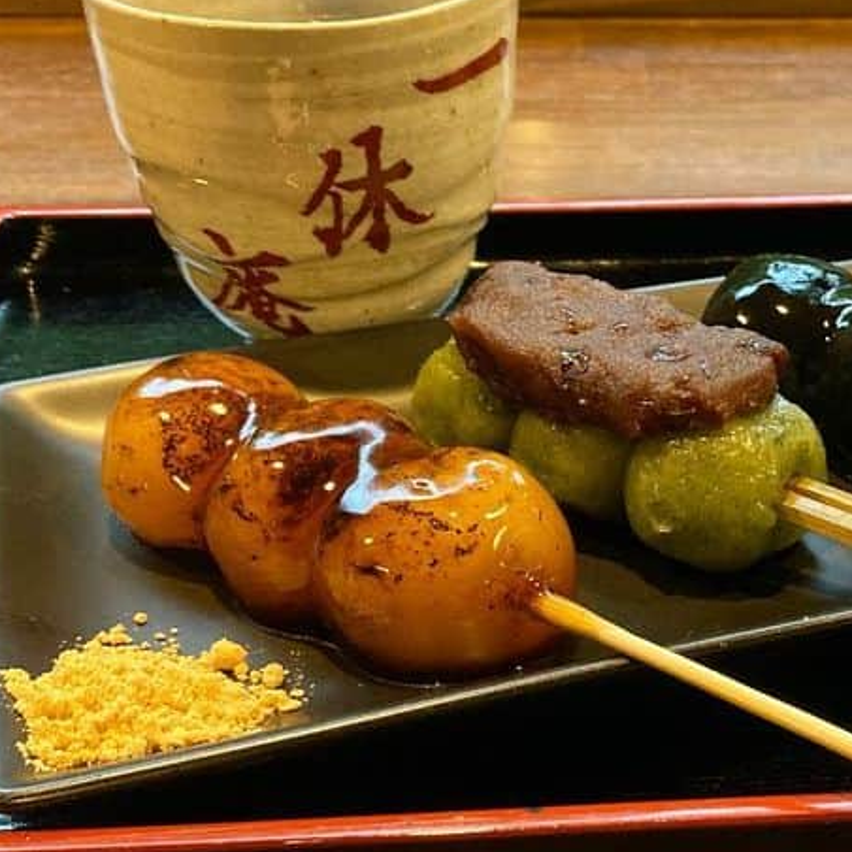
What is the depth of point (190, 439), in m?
0.261
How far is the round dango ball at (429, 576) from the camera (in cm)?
23.0
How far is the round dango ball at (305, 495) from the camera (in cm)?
24.7
